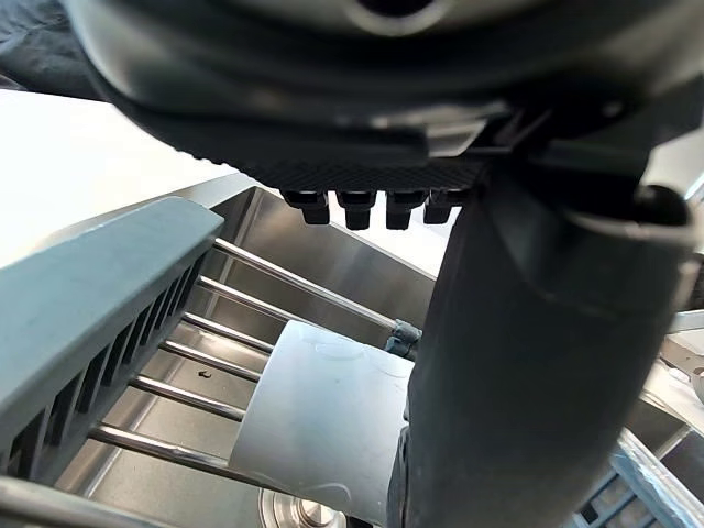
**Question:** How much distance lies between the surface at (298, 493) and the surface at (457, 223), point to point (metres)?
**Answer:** 0.12 metres

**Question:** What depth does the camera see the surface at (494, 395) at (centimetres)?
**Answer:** 5 centimetres

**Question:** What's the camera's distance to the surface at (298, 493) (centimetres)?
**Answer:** 13 centimetres

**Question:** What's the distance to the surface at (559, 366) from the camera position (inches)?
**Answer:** 2 inches

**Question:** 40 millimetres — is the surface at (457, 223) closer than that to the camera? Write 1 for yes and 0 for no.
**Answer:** 0

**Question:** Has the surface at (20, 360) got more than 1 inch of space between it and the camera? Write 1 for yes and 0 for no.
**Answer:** 1

